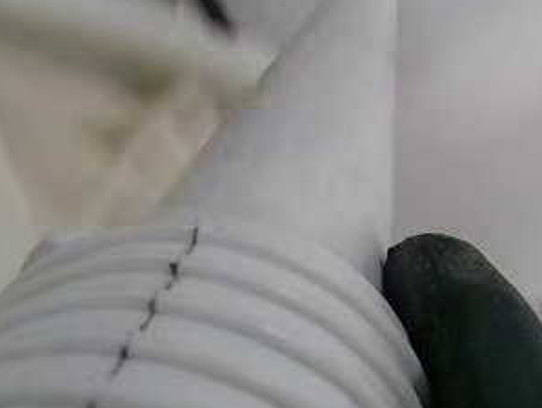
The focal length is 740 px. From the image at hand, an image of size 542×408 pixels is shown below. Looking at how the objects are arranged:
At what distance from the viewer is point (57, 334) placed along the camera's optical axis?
7.5 cm

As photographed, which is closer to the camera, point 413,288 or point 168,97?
point 413,288

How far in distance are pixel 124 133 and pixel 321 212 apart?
1.017ft

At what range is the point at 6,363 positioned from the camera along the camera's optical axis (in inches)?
2.86

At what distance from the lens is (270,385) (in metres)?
0.070

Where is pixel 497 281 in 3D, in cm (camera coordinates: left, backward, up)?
(-2.4, -7.9, -0.8)

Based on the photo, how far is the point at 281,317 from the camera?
71mm

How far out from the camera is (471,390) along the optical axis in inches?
2.62

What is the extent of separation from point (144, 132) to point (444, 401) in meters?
0.353

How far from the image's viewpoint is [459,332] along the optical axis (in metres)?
0.069

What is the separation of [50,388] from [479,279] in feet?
0.143

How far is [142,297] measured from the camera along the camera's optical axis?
75 millimetres

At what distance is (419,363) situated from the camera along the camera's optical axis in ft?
0.226

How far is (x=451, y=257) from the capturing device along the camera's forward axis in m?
0.083

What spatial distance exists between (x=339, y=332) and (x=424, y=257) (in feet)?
0.064

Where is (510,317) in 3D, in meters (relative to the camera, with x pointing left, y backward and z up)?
(-0.023, -0.071, -0.011)

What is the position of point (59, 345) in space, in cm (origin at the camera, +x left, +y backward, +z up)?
(2.0, -7.4, -1.4)

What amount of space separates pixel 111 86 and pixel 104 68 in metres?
0.010

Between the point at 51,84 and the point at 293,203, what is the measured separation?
10.84 inches
